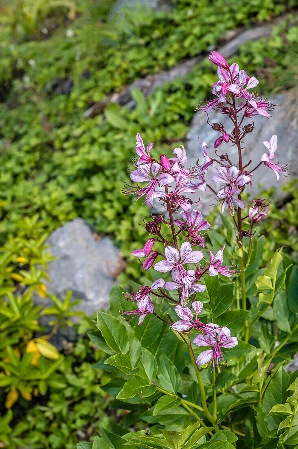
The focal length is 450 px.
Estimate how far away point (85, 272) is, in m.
1.26
